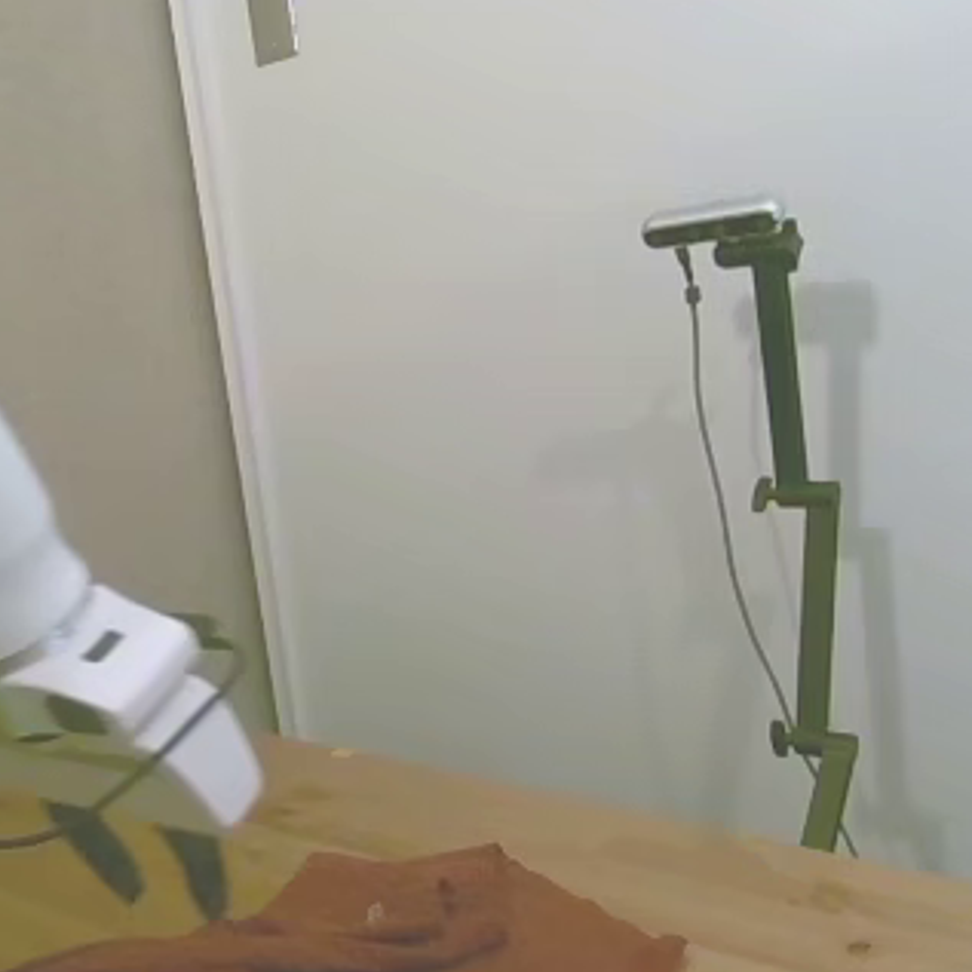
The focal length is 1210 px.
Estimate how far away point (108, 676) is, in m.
0.563
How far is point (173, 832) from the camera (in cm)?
64.1
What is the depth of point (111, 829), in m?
0.707
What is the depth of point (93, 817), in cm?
69.5
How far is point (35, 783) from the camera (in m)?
0.667
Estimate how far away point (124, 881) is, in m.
0.717
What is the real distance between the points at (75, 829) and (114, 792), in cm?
8.3
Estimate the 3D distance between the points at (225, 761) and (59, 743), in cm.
9.9
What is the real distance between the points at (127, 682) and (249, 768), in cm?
8.4
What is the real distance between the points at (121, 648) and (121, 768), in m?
0.071
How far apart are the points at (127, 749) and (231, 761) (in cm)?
5.3
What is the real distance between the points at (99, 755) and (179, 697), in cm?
6.7
